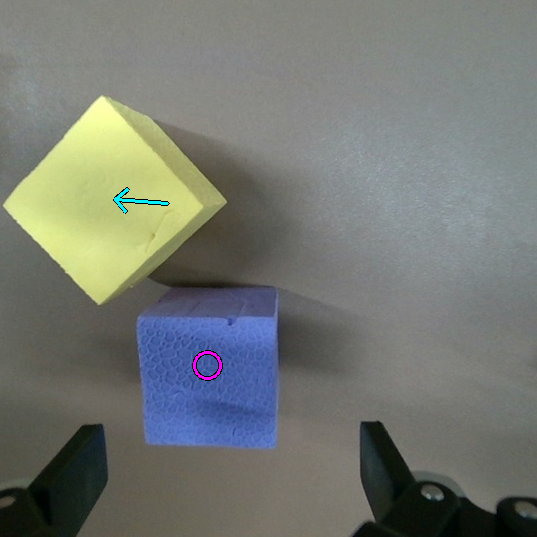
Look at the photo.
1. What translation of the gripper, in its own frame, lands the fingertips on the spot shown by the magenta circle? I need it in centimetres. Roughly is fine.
Left: 1 cm, then up: 2 cm, then forward: 2 cm
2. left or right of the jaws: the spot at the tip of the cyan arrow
Left
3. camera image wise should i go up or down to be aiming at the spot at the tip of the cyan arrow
Up
